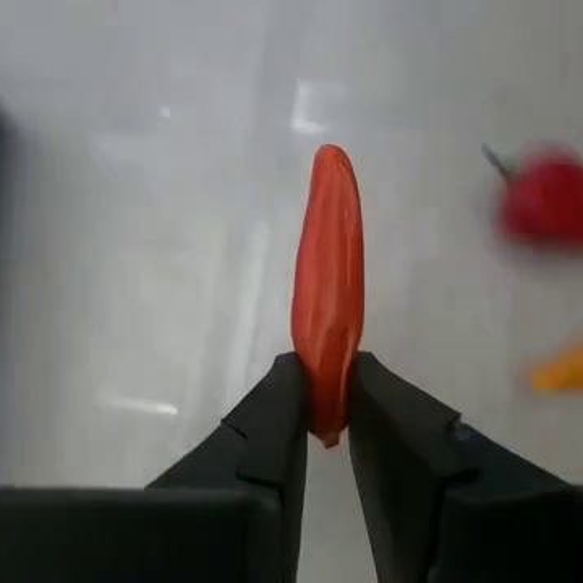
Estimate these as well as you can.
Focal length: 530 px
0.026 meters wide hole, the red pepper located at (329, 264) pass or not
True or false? true
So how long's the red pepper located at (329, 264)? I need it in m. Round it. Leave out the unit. 0.06
